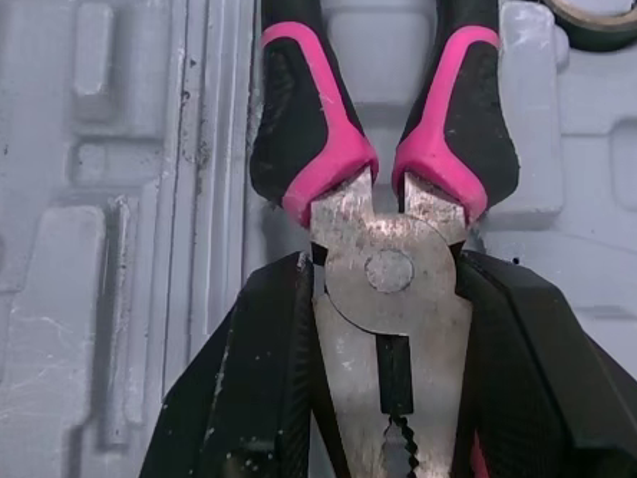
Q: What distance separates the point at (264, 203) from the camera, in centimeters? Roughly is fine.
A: Approximately 13 centimeters.
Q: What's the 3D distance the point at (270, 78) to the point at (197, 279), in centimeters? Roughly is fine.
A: Approximately 5 centimeters.
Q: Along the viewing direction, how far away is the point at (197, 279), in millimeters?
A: Approximately 123 millimeters.
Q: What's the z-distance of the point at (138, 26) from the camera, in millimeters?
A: Approximately 140 millimeters.
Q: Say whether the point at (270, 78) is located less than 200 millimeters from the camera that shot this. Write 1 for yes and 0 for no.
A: 1
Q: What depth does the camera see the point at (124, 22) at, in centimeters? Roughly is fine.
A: Approximately 14 centimeters.
